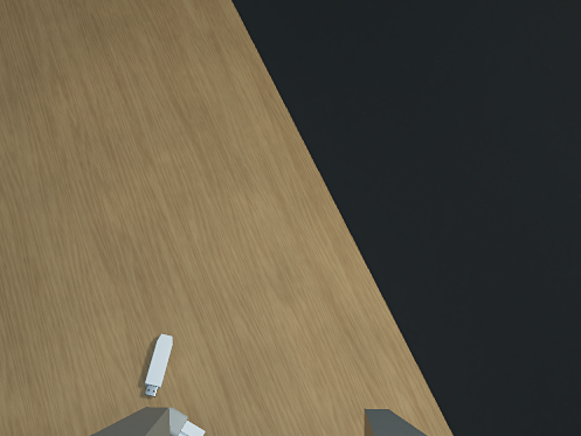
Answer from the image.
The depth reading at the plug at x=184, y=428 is 40.4 cm.
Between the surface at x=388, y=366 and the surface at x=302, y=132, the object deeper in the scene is the surface at x=302, y=132.
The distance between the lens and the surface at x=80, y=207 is 47.5 cm.
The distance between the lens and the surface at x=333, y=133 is 113.6 cm.
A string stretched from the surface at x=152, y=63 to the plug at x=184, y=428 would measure 33.7 cm.
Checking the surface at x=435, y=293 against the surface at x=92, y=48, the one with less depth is the surface at x=92, y=48.
